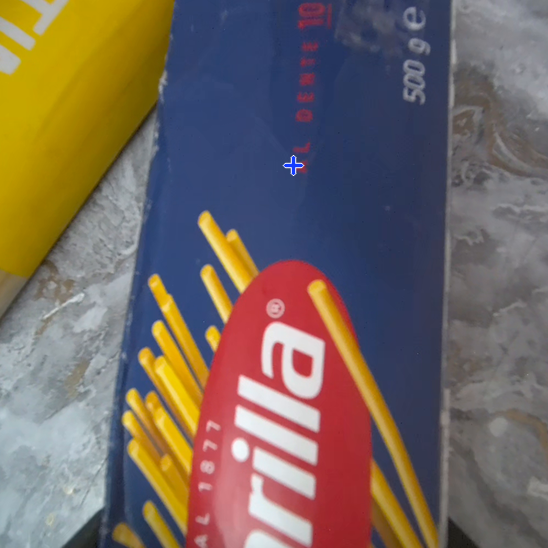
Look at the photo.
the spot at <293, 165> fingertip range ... 8.2 cm
